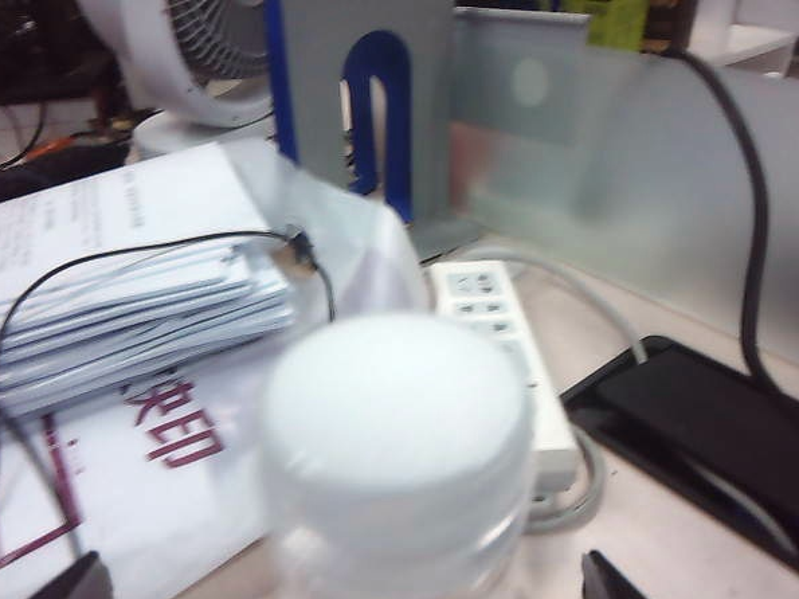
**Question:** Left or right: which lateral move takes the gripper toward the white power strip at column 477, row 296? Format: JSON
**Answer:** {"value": "right"}

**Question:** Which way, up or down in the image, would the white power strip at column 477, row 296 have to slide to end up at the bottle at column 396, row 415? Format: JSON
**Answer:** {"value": "down"}

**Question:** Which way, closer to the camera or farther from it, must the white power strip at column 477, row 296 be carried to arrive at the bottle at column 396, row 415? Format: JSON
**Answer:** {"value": "closer"}

